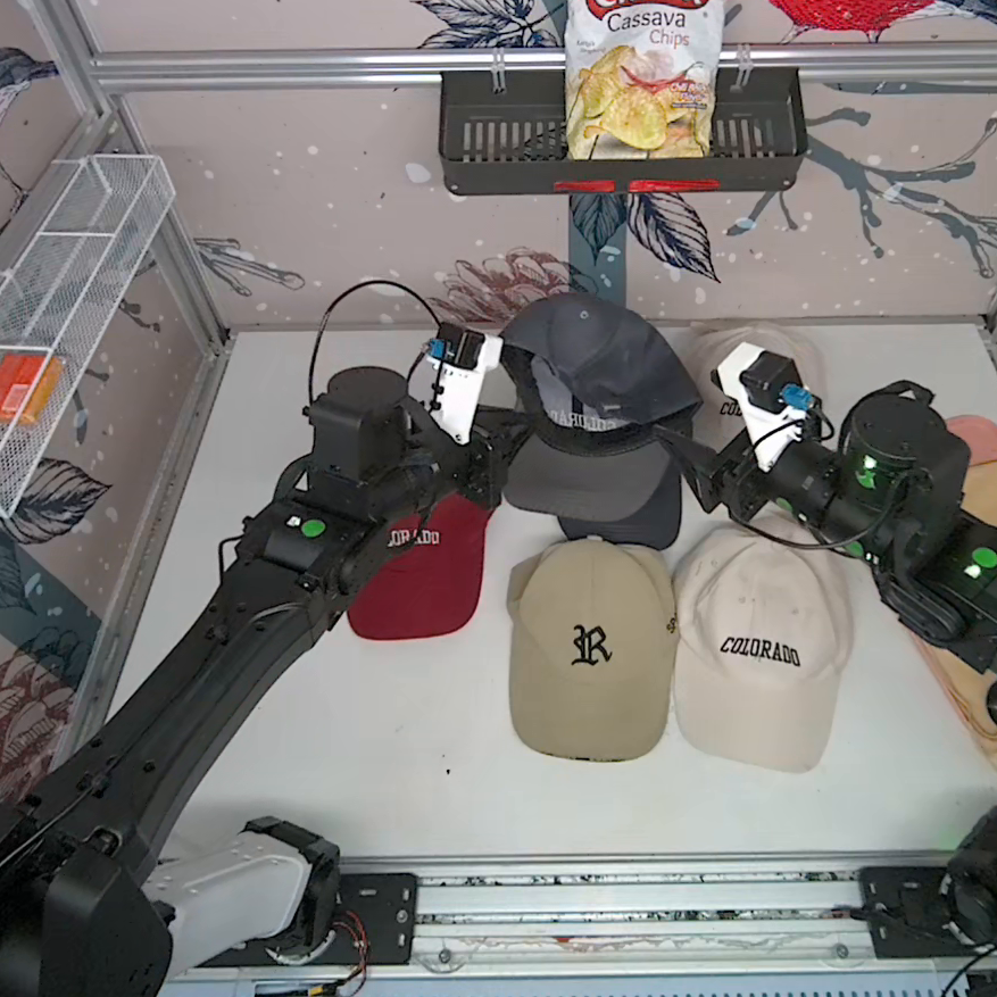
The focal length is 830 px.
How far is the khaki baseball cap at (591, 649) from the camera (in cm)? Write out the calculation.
True size ≈ 17.8 cm
Opposite edges: (508, 649), (674, 649)
Size in the image = 674 - 508 = 166 px
Distance = focal length · true size / size in the image = 830 · 17.8 / 166 = 89.0 cm
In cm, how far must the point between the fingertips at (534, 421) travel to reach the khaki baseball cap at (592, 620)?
24.4
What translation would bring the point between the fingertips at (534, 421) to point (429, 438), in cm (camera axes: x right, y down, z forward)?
-8.2, 1.1, -9.0
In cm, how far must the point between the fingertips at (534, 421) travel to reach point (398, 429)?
18.9
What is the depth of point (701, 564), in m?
0.910
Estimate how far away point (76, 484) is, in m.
0.955
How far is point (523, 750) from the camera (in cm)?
83.8
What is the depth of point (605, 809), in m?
0.813
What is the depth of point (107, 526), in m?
1.016
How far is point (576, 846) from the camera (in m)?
0.805
